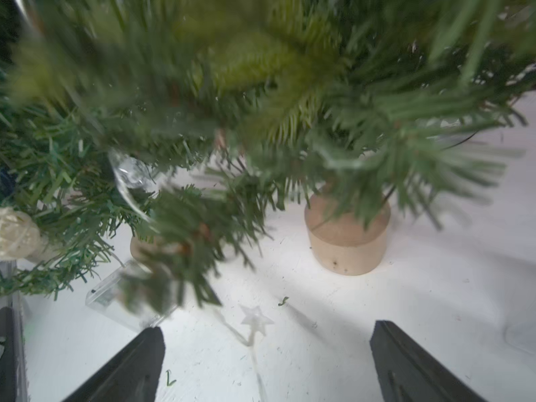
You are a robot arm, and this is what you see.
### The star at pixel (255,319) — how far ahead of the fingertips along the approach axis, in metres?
0.092

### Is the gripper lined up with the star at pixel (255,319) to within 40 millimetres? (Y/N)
N

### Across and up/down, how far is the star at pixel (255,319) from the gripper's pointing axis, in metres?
right by 0.006 and down by 0.107

